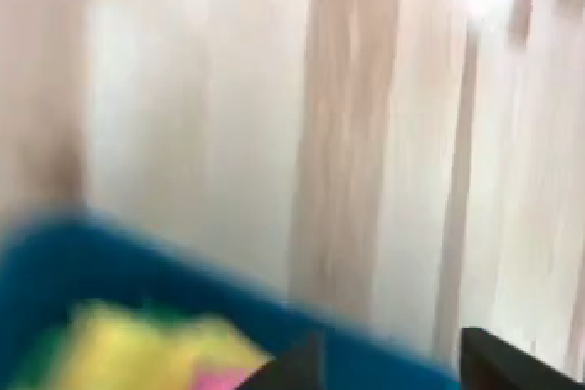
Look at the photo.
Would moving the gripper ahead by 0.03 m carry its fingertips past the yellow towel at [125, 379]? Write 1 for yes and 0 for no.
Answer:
0
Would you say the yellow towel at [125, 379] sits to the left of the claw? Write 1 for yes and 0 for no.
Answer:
1
